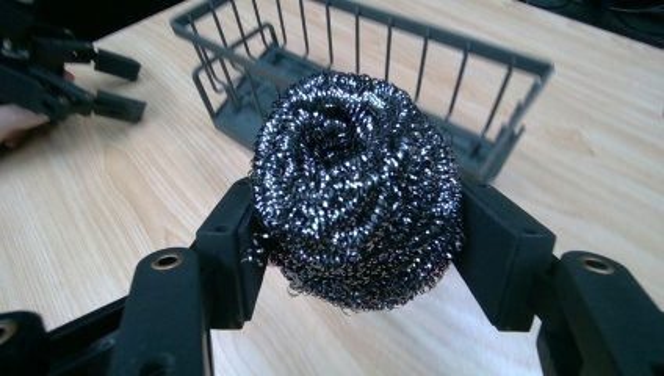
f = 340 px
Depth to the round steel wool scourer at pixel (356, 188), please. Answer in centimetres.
7.5 centimeters.
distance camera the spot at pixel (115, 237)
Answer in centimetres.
25.9 centimeters.
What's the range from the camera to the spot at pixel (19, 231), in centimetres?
27.0 centimeters.
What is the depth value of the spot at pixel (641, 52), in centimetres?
33.6 centimeters.
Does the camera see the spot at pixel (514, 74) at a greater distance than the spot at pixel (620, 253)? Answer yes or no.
Yes.
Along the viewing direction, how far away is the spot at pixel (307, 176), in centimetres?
7.9 centimeters.
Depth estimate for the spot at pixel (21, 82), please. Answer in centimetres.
26.2 centimeters.
